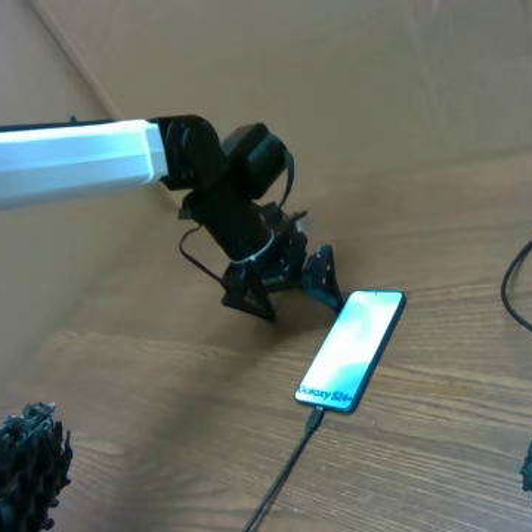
How far in front of the end effector tip, along its axis, is the phone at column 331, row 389 in centimetres?
=> 32.0 centimetres.
can u tell if the phone is left or right of gripper
=> Right.
